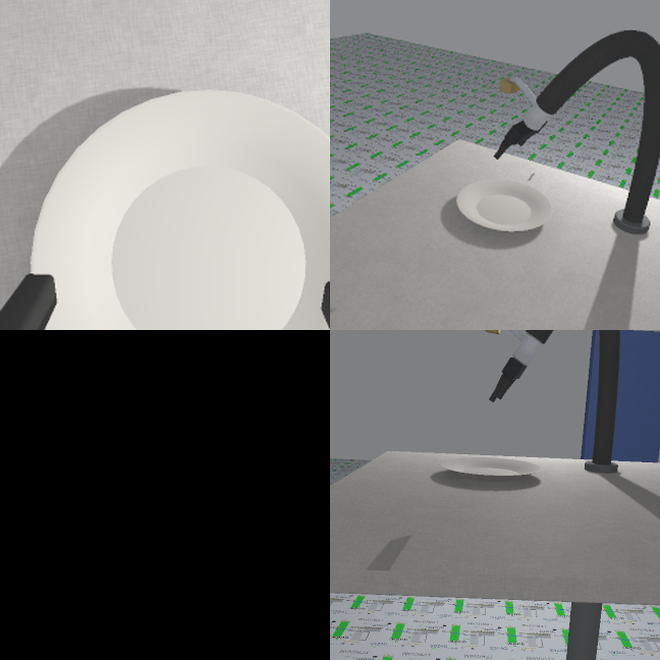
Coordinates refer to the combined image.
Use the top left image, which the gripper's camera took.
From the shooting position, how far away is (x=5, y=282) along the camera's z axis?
315 millimetres

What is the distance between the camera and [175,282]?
0.309m

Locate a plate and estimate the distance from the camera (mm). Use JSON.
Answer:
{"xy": [206, 267], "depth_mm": 311}

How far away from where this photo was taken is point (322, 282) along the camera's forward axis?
304mm

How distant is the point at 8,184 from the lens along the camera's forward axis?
1.079 ft

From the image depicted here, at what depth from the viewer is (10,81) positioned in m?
0.345

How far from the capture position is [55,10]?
14.02 inches
